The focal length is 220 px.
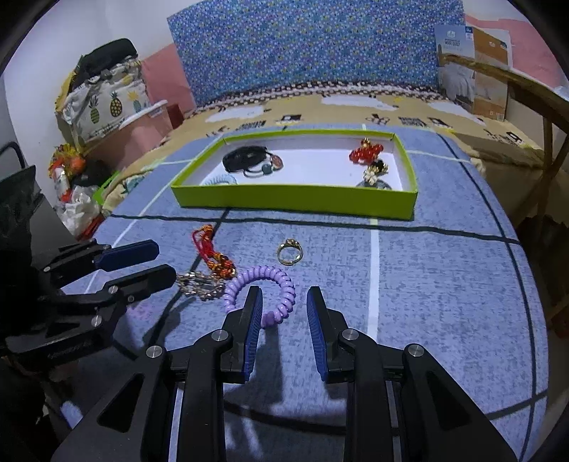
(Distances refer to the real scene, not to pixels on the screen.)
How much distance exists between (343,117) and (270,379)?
73.5 centimetres

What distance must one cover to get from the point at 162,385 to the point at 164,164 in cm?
46.2

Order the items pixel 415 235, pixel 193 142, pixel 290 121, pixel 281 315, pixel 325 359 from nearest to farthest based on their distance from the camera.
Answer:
pixel 325 359 → pixel 281 315 → pixel 415 235 → pixel 193 142 → pixel 290 121

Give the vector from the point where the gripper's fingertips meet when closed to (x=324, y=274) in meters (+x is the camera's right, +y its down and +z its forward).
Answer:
(0.031, -0.009, 0.033)

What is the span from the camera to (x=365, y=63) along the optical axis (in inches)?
36.57

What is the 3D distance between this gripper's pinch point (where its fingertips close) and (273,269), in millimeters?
43

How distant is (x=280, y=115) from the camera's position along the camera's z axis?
2.359ft

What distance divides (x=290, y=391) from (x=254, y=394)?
22mm

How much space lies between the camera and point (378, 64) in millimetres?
916

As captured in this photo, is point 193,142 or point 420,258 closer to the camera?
point 420,258

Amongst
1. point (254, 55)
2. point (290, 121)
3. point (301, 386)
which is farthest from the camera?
point (254, 55)

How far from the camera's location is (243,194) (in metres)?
0.219

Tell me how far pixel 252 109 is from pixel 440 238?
959mm

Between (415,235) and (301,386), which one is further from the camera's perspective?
(415,235)

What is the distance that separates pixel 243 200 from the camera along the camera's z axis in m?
0.226

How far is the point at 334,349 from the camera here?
0.239 feet

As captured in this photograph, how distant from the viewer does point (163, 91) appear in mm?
1178

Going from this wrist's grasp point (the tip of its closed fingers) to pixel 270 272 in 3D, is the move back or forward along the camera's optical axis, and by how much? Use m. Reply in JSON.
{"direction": "forward", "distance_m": 0.040}

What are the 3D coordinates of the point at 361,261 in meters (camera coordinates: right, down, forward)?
(0.062, 0.018, 0.164)

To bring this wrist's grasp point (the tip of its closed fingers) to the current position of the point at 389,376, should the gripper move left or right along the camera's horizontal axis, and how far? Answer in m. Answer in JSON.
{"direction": "right", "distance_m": 0.038}

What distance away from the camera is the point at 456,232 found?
160 mm

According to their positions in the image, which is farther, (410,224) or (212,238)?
(212,238)

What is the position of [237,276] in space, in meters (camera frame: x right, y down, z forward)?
(-0.037, 0.030, 0.173)

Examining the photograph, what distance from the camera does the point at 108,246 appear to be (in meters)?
0.142

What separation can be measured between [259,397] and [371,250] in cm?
13.8

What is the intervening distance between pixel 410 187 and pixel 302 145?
18.2cm

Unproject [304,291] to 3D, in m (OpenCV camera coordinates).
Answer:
(0.016, 0.038, 0.155)
